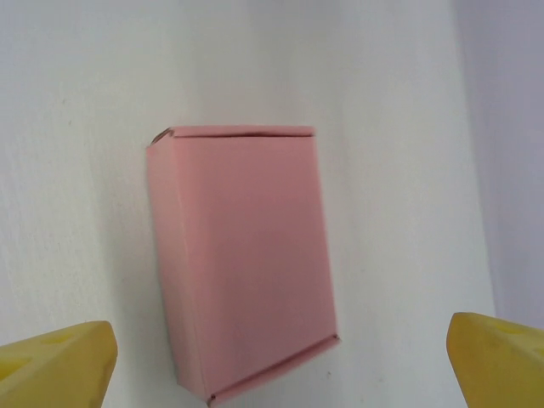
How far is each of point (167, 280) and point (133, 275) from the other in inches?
0.83

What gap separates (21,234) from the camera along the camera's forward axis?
16.5cm

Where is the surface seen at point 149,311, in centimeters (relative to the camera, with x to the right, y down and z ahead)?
(-7.5, 6.5, 20.0)

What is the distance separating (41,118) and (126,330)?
12.5cm

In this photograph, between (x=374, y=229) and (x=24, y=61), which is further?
(x=374, y=229)

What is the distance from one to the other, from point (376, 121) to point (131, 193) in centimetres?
24.7

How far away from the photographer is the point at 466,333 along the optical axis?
0.279ft

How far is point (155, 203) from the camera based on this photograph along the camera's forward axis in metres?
0.200

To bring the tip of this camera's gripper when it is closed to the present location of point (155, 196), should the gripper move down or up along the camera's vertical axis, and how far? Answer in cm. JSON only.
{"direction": "up", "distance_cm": 4.0}

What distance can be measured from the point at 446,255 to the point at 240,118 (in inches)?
12.41

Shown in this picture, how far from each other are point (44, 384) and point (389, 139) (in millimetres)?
344

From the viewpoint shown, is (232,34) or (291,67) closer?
(232,34)

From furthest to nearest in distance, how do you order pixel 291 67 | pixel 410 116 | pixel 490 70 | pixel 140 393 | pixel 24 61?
pixel 490 70 → pixel 410 116 → pixel 291 67 → pixel 140 393 → pixel 24 61

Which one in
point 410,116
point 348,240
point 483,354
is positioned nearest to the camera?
point 483,354

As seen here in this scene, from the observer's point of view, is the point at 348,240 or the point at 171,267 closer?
the point at 171,267

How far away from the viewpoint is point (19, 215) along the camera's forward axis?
0.541 ft

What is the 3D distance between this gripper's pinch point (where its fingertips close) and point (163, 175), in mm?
119

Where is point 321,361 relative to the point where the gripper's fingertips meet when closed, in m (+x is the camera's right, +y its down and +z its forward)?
(0.039, 0.097, 0.185)

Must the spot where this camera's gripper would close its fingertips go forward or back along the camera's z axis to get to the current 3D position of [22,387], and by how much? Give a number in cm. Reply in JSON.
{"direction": "back", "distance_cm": 3.1}

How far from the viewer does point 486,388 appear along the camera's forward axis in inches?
3.07

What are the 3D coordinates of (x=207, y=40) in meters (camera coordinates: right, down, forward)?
(-0.046, -0.114, 0.230)

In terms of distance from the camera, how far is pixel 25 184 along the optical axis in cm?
16.7

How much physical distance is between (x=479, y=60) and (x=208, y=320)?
1.588ft

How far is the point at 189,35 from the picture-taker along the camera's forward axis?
22.3 cm

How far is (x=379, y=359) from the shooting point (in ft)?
1.062

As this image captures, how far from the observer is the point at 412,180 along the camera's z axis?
1.218 ft

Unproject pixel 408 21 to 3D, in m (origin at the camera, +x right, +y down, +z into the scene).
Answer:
(0.156, -0.211, 0.381)
